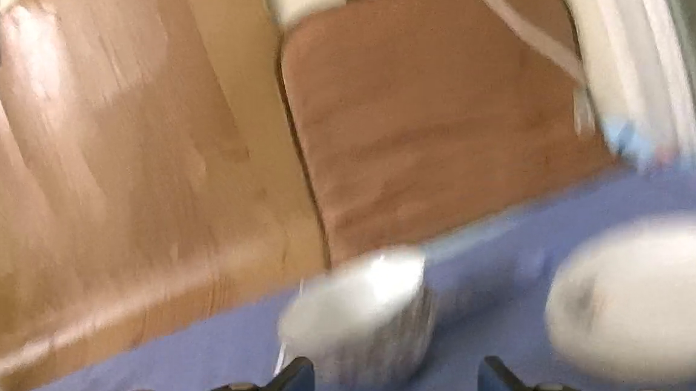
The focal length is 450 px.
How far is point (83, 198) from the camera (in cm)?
49.7
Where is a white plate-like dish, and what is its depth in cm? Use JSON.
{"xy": [667, 298], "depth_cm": 18.2}
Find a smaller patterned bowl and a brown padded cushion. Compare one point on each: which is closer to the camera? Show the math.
Smaller patterned bowl: pixel (391, 334), depth ≈ 21.0 cm
Brown padded cushion: pixel (428, 121), depth ≈ 49.9 cm
Comparison: 21.0 < 49.9
Closer: smaller patterned bowl
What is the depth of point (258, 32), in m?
0.463
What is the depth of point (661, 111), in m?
0.501
